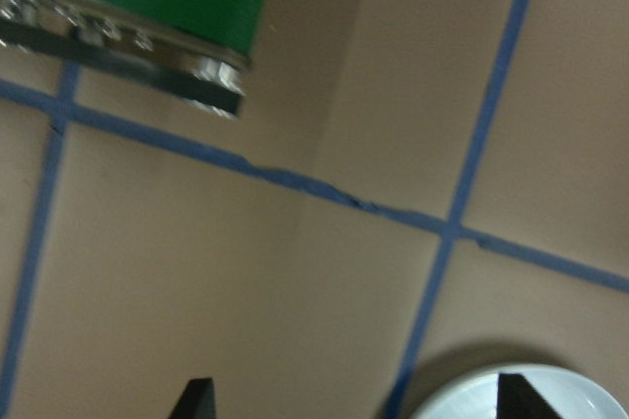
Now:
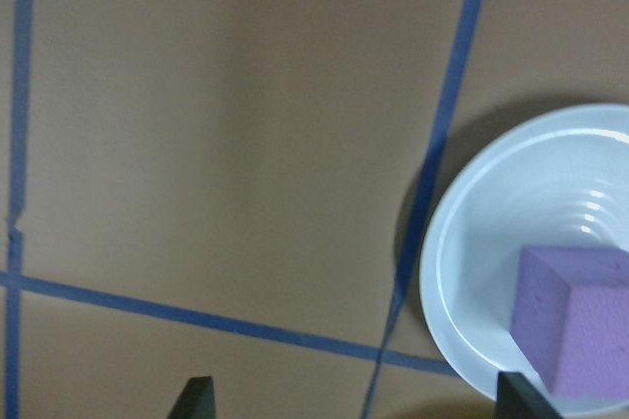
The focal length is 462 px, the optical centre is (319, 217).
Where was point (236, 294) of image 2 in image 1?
out of view
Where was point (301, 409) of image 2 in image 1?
out of view
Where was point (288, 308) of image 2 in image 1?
out of view
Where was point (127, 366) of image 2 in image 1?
out of view
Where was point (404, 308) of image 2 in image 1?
out of view
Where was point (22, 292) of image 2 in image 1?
out of view
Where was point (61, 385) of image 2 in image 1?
out of view
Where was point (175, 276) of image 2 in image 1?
out of view
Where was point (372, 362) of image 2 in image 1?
out of view
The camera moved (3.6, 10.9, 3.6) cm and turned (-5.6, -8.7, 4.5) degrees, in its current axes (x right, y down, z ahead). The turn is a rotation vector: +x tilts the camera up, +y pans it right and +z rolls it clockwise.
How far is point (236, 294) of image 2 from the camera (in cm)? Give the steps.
In image 1: out of view, so can't triangulate
Depth ≈ 29.6 cm
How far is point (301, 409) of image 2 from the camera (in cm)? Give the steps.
In image 1: out of view, so can't triangulate
Depth ≈ 31.5 cm
